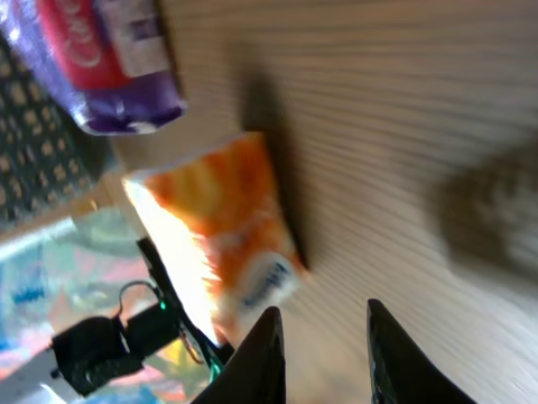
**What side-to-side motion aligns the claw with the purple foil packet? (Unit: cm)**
Left: 10.4cm

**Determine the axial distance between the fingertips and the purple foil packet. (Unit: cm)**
10.8cm

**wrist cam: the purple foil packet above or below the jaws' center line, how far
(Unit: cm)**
Up: 6.8cm

